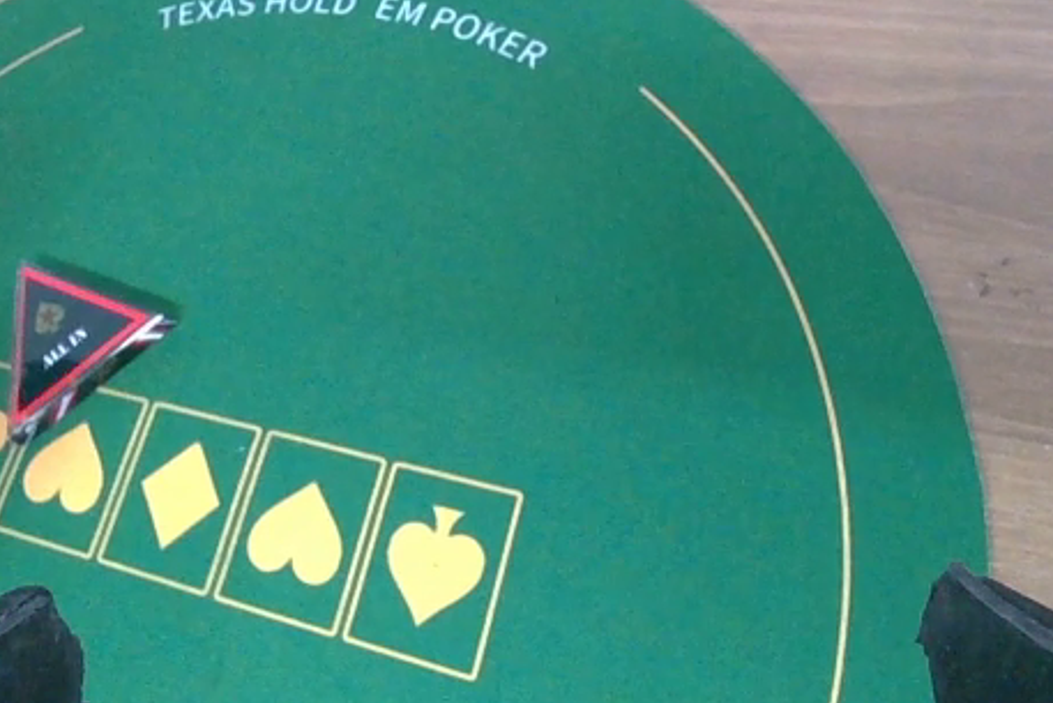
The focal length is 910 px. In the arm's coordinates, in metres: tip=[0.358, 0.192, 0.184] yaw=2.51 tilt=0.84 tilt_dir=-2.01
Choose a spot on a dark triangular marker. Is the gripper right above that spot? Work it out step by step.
Dark triangular marker: at (84, 323)
Spot straight below the gripper: (636, 655)
Gap right in the image ≈ -0.182 m
Gap up in the image ≈ 0.111 m
Image right, in the arm's axes = (cos(yaw), sin(yaw)) = (cos(2.51), sin(2.51)) = (-0.807, 0.590)
Image up, in the arm's axes = (-sin(yaw), cos(yaw)) = (-0.590, -0.807)
Move = gap right · image right + gap up · image up = -0.182 · (-0.807, 0.590) + 0.111 · (-0.590, -0.807) = (0.081, -0.197) m
New position = tip + move = (0.358, 0.192) + (0.081, -0.197) = (0.439, -0.005) m
Length of the move = √(0.081² + (-0.197)²) = 0.213 m
Lined up (within 0.02 m)? 0.213 ≥ 0.02, so no
